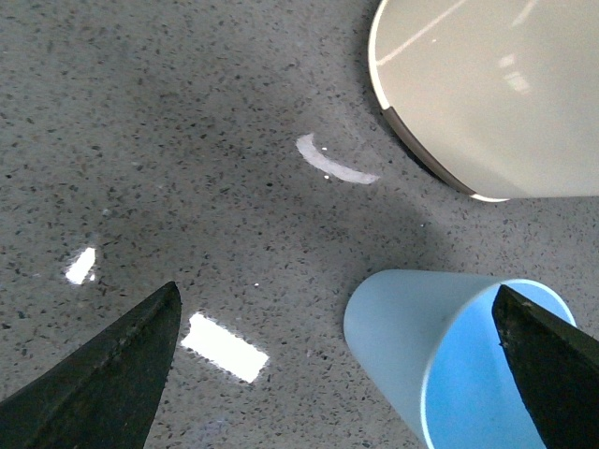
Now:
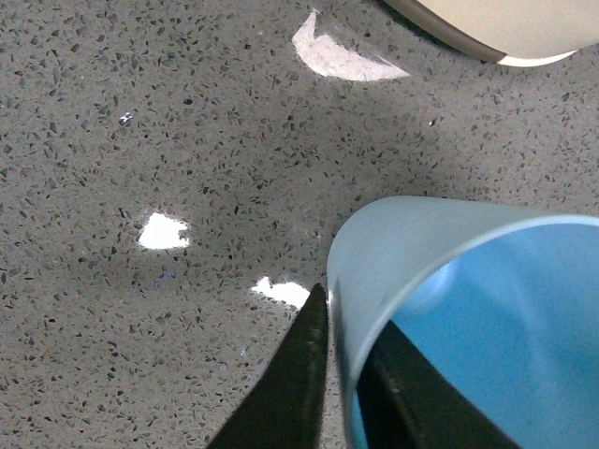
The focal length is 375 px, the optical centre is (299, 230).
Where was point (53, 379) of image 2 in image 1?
hidden
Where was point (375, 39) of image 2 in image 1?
[395, 165]
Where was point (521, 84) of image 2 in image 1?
[479, 209]
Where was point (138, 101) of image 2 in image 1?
[238, 179]
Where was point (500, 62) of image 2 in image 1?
[470, 195]
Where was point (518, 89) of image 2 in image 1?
[478, 212]
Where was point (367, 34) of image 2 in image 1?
[390, 161]
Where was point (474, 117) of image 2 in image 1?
[449, 225]
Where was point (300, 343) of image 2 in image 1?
on the gripper
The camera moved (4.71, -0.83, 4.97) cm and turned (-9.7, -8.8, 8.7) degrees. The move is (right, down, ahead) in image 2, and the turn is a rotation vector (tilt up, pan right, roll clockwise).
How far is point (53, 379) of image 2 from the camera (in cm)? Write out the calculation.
Same point in image 1: hidden, so can't triangulate
Depth ≈ 13.4 cm
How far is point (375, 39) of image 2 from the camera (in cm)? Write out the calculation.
Same point in image 1: (395, 165)
Lens distortion: small
Corrected for the turn = (395, 165) rotated by (9.7, 8.8, -8.7) degrees = (448, 71)
Parallax in x = 448 − 375 = 73 px
Pixels from centre = 448 − 299 = 149 px
Depth = (focal length × move right − pixels from centre × move ahead) / parallax = (375 × 4.71 − 149 × 4.97) / 73 = (1766.25 − 740.53) / 73 = 1025.72 / 73 = 14.1 cm
